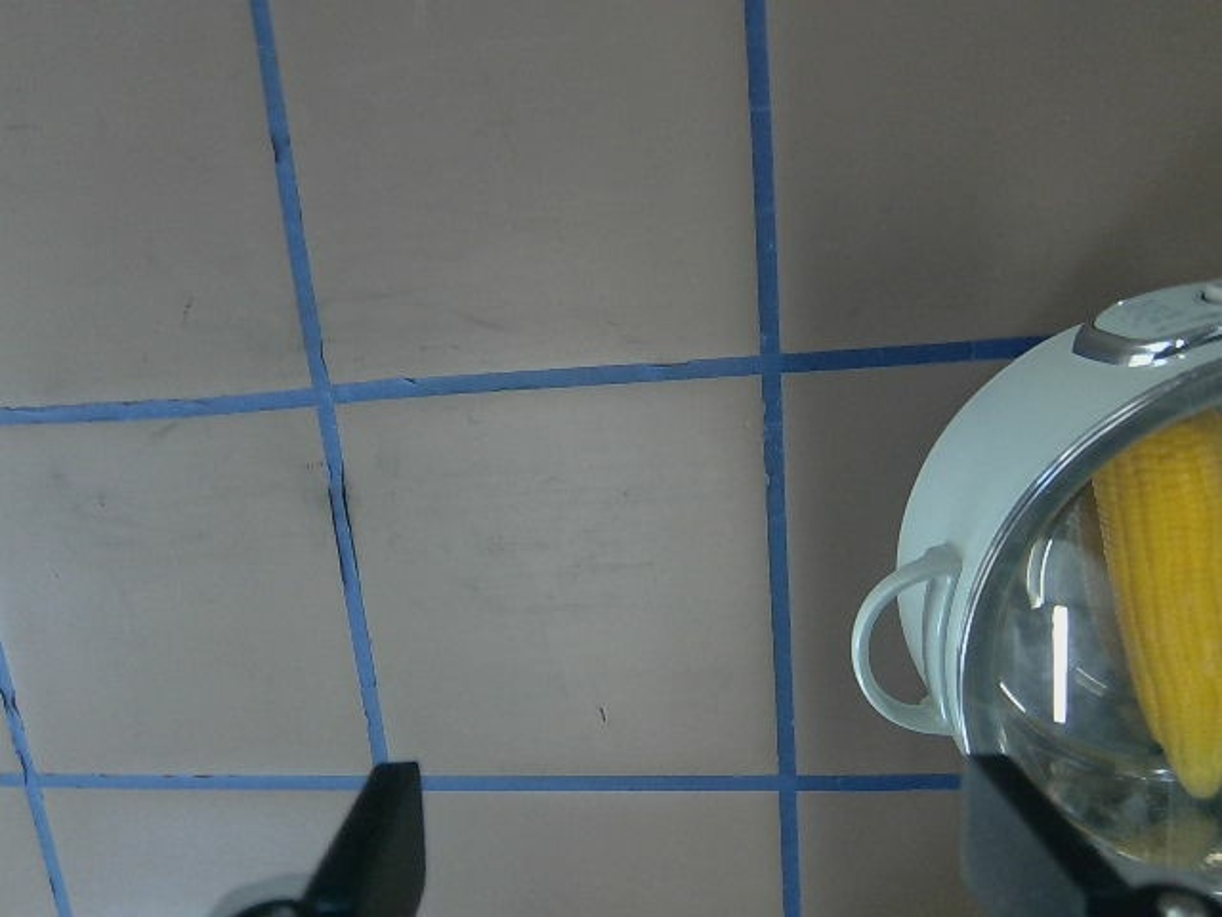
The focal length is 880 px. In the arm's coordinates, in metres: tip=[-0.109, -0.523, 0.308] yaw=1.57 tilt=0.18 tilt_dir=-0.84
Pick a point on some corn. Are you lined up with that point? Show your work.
Corn: pixel (1159, 488)
Going straight down, the gripper lands at: (720, 438)
Offset right in the picture: about 0.175 m
Offset up in the picture: about 0.002 m
Picture right, in the arm's axes = (cos(yaw), sin(yaw)) = (cos(1.57), sin(1.57)) = (0.001, 1.000)
Picture up, in the arm's axes = (-sin(yaw), cos(yaw)) = (-1.000, 0.001)
Move = offset right * picture right + offset up * picture up = 0.175 * (0.001, 1.000) + 0.002 * (-1.000, 0.001) = (-0.002, 0.175) m
New position = tip + move = (-0.109, -0.523) + (-0.002, 0.175) = (-0.111, -0.348) m
Length of the move = sqrt((-0.002)^2 + 0.175^2) = 0.175 m
Lined up (within 0.02 m)? 0.175 >= 0.02, so no
